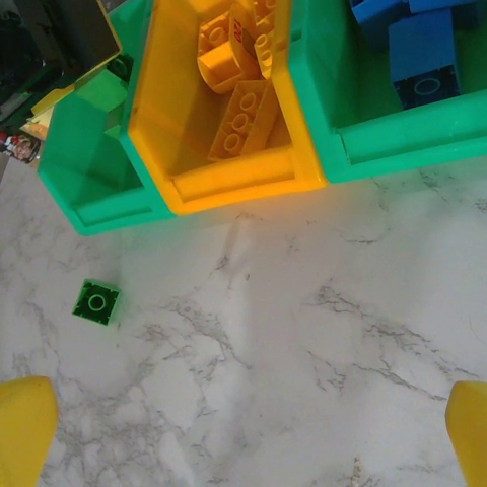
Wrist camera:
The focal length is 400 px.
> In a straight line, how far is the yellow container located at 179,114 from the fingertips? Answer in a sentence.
The separation between the fingertips and the yellow container located at 179,114 measures 241 mm.
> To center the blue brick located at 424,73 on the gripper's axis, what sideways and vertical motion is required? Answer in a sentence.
The end effector points straight at the blue brick located at 424,73 after shifting 87 mm right and 68 mm up.
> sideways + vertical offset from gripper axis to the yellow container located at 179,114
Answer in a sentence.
Aligning the claw with the yellow container located at 179,114 in the gripper's own frame takes 54 mm left and 39 mm up.
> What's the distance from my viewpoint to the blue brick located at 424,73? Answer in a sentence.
The blue brick located at 424,73 lies at roughly 201 mm from the camera.
